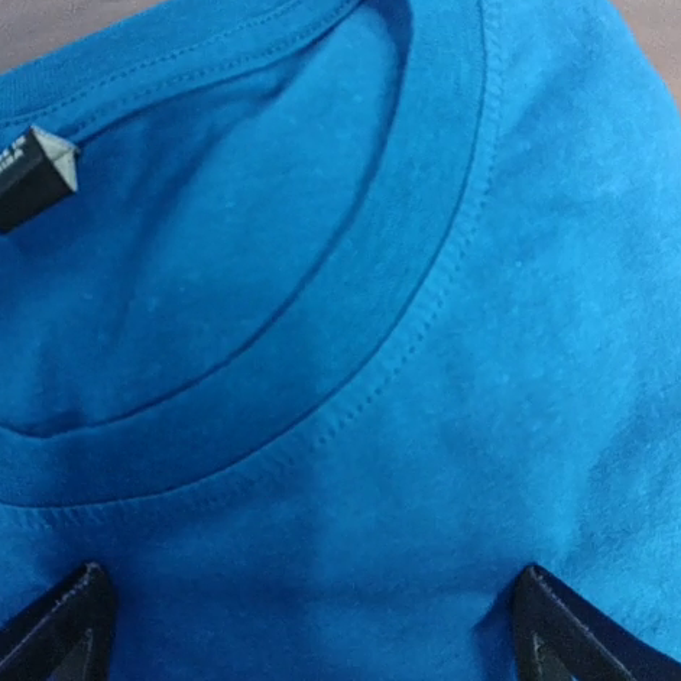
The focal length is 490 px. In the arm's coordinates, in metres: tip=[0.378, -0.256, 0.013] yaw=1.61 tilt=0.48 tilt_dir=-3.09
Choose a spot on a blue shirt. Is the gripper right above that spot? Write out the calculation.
Blue shirt: at (370, 333)
Going straight down, the gripper lands at: (312, 600)
Offset right in the picture ≈ 0.011 m
Offset up in the picture ≈ 0.056 m
Picture right, in the arm's axes = (cos(yaw), sin(yaw)) = (cos(1.61), sin(1.61)) = (-0.039, 0.999)
Picture up, in the arm's axes = (-sin(yaw), cos(yaw)) = (-0.999, -0.039)
Move = offset right * picture right + offset up * picture up = 0.011 * (-0.039, 0.999) + 0.056 * (-0.999, -0.039) = (-0.056, 0.009) m
New position = tip + move = (0.378, -0.256) + (-0.056, 0.009) = (0.322, -0.247) m
Distance to move = sqrt((-0.056)^2 + 0.009^2) = 0.057 m
Lined up (within 0.02 m)? 0.057 >= 0.02, so no
